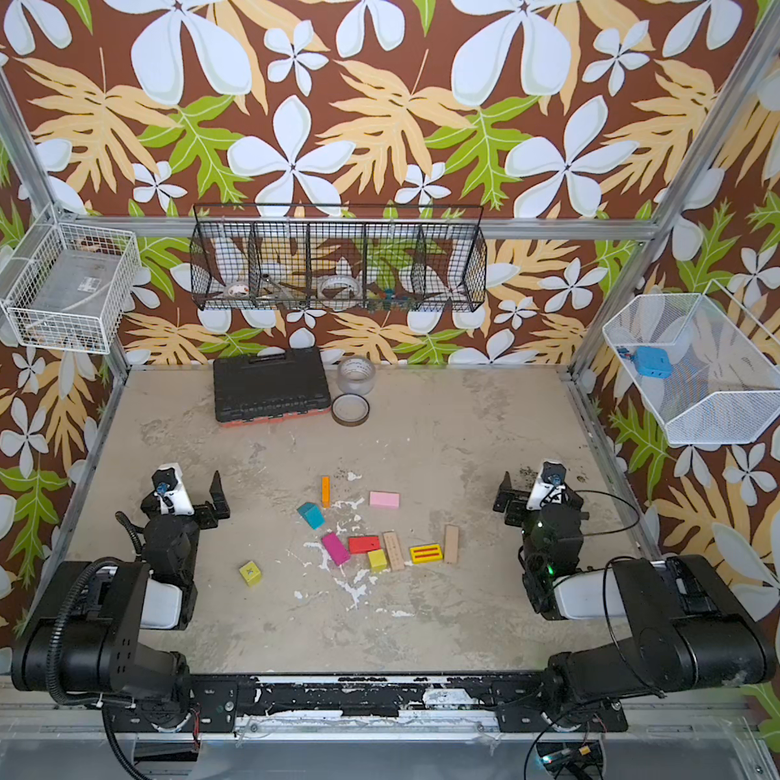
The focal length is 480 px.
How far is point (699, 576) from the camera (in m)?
0.493
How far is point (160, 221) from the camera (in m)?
0.947
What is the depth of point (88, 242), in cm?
94.3
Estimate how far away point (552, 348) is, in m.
1.223
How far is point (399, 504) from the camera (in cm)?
96.7
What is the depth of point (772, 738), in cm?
72.6
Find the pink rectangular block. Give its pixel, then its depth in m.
(379, 500), 0.977 m
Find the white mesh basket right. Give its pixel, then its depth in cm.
(729, 381), 78.8 cm
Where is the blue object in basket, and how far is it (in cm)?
(654, 361), 87.1 cm
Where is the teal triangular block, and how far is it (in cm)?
(314, 515), 94.7 cm
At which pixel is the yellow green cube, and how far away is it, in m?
(249, 572), 0.869 m
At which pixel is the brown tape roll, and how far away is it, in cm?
(351, 409), 114.5 cm
